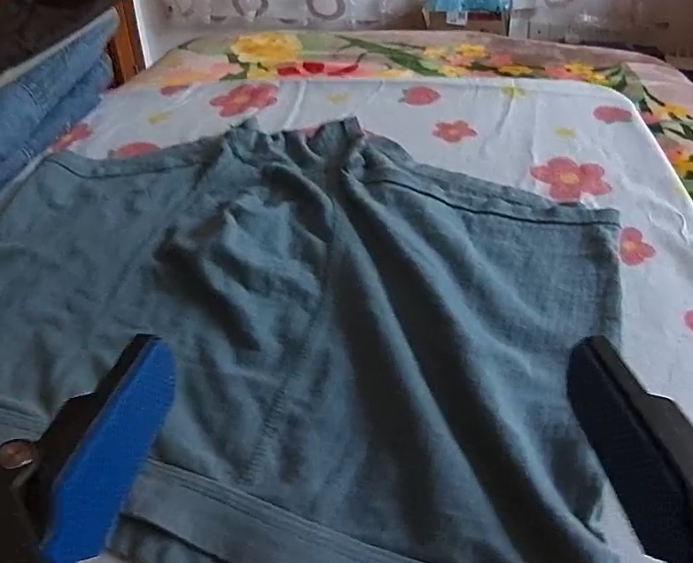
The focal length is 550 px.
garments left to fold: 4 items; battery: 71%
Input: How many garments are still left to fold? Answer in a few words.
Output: 4 items
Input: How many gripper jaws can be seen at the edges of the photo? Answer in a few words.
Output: Two gripper jaws
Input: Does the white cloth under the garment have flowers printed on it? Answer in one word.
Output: Yes
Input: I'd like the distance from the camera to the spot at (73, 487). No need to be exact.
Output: 7 centimetres
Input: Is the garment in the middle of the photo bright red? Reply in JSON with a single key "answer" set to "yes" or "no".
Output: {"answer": "no"}
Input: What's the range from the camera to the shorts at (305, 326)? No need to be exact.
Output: 24 centimetres
